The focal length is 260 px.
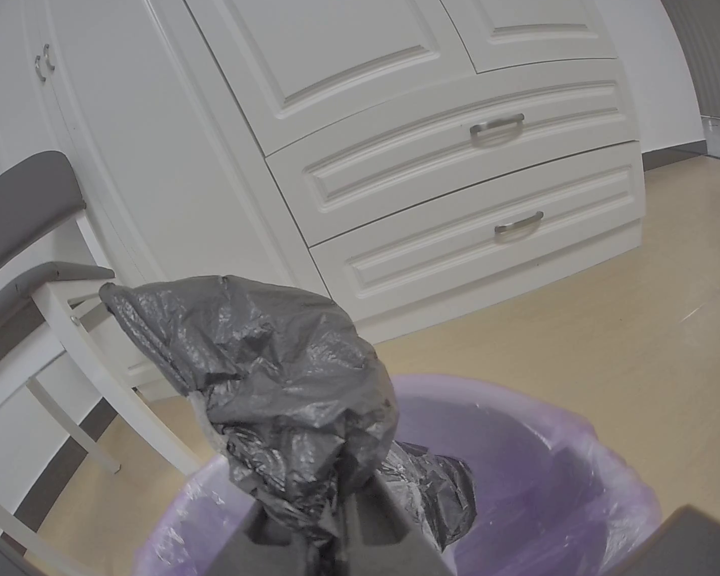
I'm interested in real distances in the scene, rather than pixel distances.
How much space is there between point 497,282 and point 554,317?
5.40 inches

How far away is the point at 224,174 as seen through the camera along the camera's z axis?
422mm

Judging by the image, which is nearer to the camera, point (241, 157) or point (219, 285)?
point (219, 285)

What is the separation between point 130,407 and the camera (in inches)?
8.12

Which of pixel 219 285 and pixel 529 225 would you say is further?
pixel 529 225

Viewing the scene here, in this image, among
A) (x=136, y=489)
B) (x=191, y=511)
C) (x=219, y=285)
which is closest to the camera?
(x=219, y=285)

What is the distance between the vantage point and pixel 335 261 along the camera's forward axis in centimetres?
50.0

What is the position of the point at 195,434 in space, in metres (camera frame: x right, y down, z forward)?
(-0.390, 0.352, 0.493)

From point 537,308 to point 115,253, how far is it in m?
0.96

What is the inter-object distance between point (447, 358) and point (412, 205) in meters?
0.28

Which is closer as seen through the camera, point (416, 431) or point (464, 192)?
point (416, 431)

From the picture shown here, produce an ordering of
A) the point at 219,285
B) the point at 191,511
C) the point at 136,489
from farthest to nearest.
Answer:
1. the point at 136,489
2. the point at 191,511
3. the point at 219,285

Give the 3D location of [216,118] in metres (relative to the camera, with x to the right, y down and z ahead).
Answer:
(-0.243, -0.308, 0.379)

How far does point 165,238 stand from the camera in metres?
0.46

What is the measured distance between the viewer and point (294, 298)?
2.74 inches

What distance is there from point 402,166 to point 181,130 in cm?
41.1

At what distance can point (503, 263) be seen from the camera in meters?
0.51

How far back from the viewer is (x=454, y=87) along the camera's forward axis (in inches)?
14.89

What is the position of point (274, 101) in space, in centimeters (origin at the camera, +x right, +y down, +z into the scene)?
(-13.4, -32.0, 37.8)

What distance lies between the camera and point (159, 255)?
47.5cm

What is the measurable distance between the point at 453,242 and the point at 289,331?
48.1cm

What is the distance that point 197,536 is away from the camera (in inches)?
3.57

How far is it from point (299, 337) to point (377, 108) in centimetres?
45.4
